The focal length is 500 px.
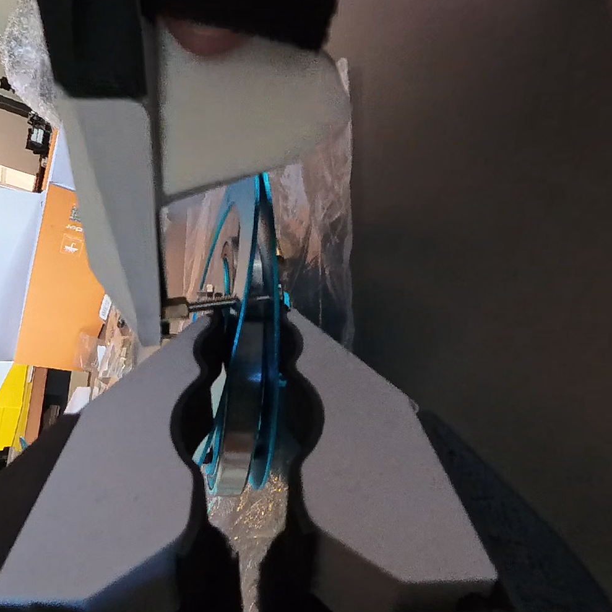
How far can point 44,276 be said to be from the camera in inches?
19.12

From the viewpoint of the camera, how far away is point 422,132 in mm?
169

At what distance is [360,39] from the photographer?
21.4 centimetres

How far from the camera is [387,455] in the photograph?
0.085 meters

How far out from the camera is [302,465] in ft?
0.266

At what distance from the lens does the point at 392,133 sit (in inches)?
7.16

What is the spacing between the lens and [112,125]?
0.093 metres

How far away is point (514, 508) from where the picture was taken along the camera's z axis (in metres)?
0.077

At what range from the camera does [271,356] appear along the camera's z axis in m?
0.130
